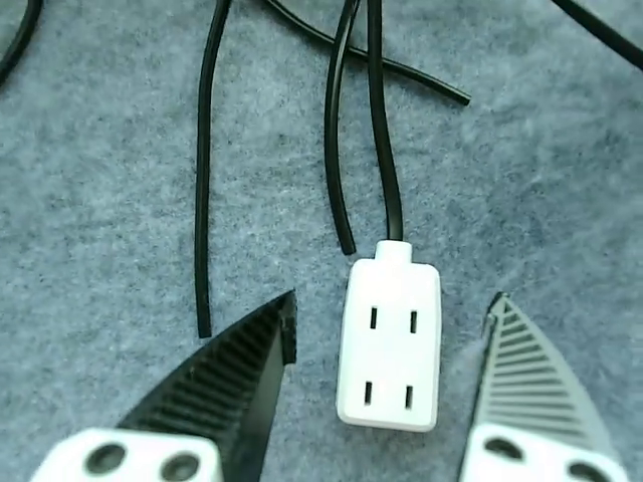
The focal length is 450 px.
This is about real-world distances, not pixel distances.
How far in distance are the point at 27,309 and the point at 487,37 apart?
193 mm

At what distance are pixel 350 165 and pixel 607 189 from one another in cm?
9.0

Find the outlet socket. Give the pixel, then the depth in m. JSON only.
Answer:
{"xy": [390, 347], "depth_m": 0.136}

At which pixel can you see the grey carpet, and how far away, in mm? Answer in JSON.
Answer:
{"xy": [100, 201], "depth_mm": 167}

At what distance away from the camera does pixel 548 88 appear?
16.2cm

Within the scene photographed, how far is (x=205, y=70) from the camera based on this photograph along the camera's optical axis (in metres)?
0.161

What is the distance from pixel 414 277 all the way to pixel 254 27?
0.109 m

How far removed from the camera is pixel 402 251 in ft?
0.486

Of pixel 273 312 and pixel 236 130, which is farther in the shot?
pixel 236 130

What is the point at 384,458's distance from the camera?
0.152m

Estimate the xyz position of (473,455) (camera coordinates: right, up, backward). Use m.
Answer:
(0.024, -0.033, -0.072)

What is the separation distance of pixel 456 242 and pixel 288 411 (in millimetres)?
83

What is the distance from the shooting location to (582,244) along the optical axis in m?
0.157

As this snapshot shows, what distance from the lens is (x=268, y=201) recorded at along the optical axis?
6.45 inches

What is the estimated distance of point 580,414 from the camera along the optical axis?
0.082 meters

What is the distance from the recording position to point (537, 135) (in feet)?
0.529

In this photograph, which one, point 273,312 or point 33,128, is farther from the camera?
point 33,128

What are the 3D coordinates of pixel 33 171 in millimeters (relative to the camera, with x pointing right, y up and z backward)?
(-107, 27, -169)
